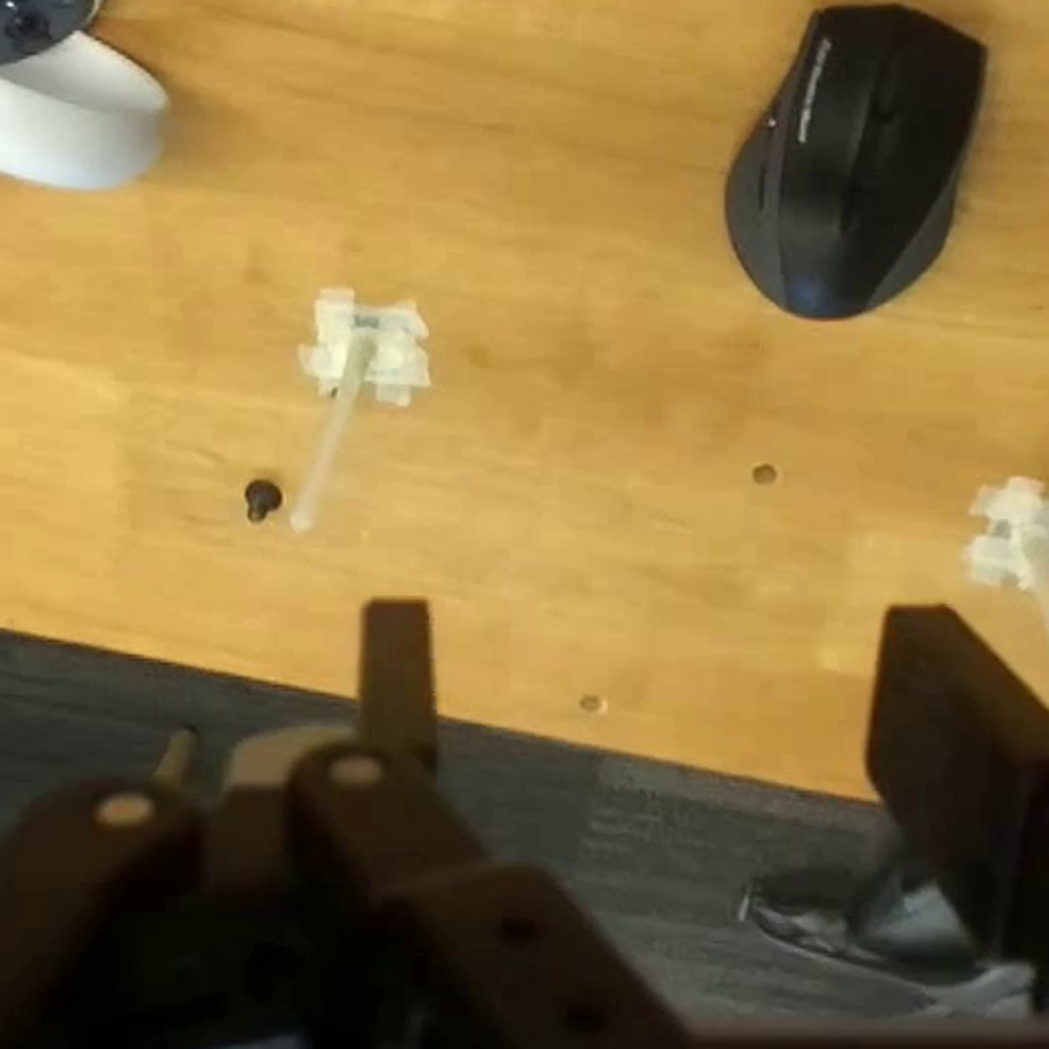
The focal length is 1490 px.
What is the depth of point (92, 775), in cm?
195.1
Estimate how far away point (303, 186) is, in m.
0.52
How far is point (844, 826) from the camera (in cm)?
169.4
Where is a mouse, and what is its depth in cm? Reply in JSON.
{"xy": [854, 151], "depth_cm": 45.8}
